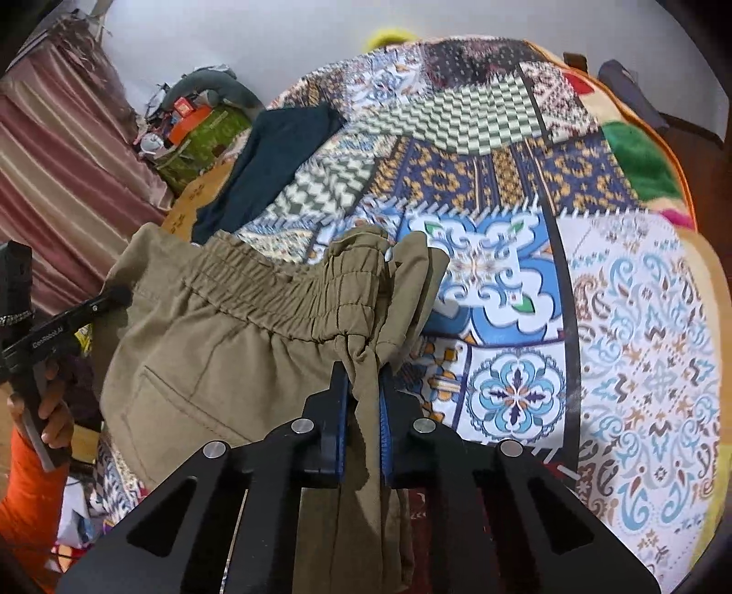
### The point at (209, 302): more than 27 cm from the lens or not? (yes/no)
no

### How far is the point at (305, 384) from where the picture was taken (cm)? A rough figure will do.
14 cm

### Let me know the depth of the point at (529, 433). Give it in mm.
122 mm

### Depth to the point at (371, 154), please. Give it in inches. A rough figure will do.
12 in

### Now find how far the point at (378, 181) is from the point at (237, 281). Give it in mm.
178 mm

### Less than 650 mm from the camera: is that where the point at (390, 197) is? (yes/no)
yes

